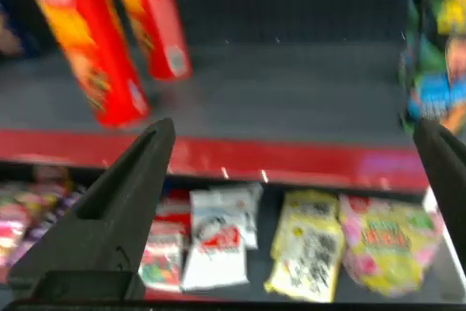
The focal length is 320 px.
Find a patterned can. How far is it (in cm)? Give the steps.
Location: (73, 1)
Opposite edges: (63, 51), (119, 25)
Size in pixels = sqrt((119 - 63)**2 + (51 - 25)**2) = 62 px
Physical size ~ 6.2 cm
Depth = focal length * physical size / size in pixels = 320 * 6.2 / 62 = 32.0 cm
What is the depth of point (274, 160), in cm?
34.0
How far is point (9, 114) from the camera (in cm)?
45.9
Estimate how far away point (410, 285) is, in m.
0.610
